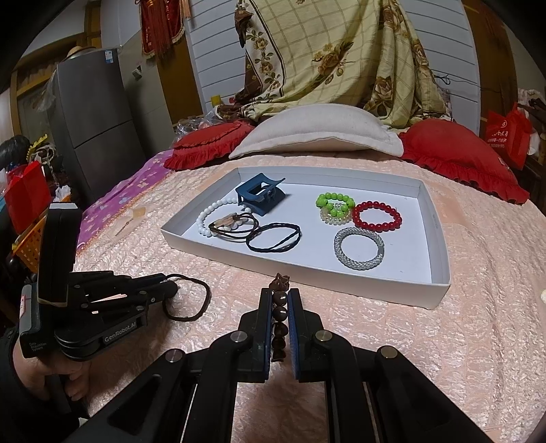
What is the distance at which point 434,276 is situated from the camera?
160mm

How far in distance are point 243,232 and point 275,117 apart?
1.378 ft

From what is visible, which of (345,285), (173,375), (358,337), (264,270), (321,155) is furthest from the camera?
(321,155)

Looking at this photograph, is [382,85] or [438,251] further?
[382,85]

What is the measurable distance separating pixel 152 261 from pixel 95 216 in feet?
1.633

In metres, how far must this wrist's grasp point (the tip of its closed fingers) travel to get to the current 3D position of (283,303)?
0.009

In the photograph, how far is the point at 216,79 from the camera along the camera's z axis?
1.027 m

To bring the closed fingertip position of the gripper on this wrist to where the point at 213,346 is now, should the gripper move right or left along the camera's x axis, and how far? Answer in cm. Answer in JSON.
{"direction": "left", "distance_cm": 2.4}

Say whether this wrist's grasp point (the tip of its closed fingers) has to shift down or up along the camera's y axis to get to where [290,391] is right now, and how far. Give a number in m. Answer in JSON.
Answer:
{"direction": "down", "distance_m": 0.068}

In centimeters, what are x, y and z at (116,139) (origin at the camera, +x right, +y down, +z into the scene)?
(-113.2, -73.4, 105.0)

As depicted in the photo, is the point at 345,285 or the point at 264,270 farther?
the point at 264,270

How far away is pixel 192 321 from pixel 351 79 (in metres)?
0.973

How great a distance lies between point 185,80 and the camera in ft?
3.426

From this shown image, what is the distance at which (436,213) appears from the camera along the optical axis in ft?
0.624

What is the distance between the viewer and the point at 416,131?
0.407m

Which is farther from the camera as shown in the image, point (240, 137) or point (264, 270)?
point (240, 137)

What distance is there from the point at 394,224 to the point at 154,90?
189.8cm

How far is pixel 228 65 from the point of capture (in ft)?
3.106

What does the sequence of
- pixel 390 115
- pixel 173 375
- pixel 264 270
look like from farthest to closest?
pixel 390 115 → pixel 264 270 → pixel 173 375

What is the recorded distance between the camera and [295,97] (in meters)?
0.846

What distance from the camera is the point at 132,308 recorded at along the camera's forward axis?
0.139 meters

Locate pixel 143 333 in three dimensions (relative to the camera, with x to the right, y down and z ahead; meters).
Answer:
(-0.136, 0.094, 0.171)

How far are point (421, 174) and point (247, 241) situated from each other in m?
0.340

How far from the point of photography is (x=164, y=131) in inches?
55.21

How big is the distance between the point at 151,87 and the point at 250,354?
195.8 centimetres

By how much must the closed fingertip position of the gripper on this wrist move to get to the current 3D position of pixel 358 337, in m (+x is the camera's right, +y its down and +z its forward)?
(0.064, 0.038, 0.015)

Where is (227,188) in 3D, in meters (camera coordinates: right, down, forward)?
(-0.089, -0.101, 0.379)
